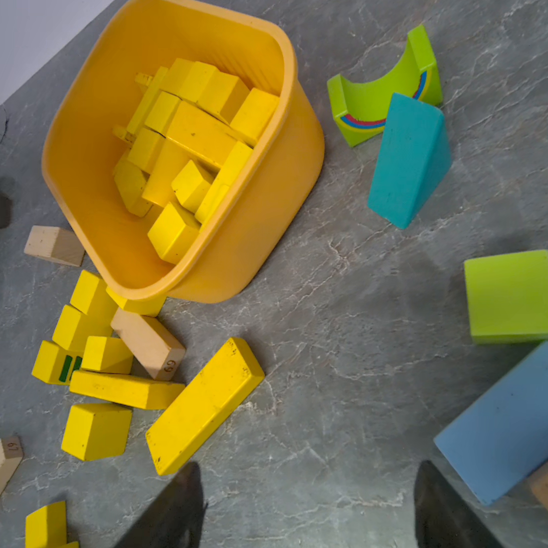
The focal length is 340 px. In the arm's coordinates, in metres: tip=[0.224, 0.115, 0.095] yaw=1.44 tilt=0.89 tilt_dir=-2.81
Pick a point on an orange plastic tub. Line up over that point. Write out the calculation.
Orange plastic tub: pixel (157, 32)
Where the gripper would land: (388, 451)
Error right in the image ~ -0.148 m
Error up in the image ~ 0.283 m
Image right, in the arm's axes = (cos(yaw), sin(yaw)) = (cos(1.44), sin(1.44)) = (0.130, 0.991)
Image up, in the arm's axes = (-sin(yaw), cos(yaw)) = (-0.991, 0.130)
Move = error right * image right + error up * image up = -0.148 * (0.130, 0.991) + 0.283 * (-0.991, 0.130) = (-0.300, -0.110) m
Target = tip + move = (0.224, 0.115) + (-0.300, -0.110) = (-0.076, 0.005) m
Distance to move = sqrt((-0.300)**2 + (-0.110)**2) = 0.320 m
Lined up already (within 0.02 m)? 0.320 >= 0.02, so no
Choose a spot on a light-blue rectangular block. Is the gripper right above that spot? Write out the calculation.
Light-blue rectangular block: pixel (547, 401)
Where the gripper would land: (388, 451)
Error right in the image ~ 0.067 m
Error up in the image ~ 0.022 m
Image right, in the arm's axes = (cos(yaw), sin(yaw)) = (cos(1.44), sin(1.44)) = (0.130, 0.991)
Image up, in the arm's axes = (-sin(yaw), cos(yaw)) = (-0.991, 0.130)
Move = error right * image right + error up * image up = 0.067 * (0.130, 0.991) + 0.022 * (-0.991, 0.130) = (-0.013, 0.069) m
Target = tip + move = (0.224, 0.115) + (-0.013, 0.069) = (0.211, 0.184) m
Distance to move = sqrt((-0.013)**2 + 0.069**2) = 0.070 m
Lined up (within 0.02 m)? 0.070 >= 0.02, so no
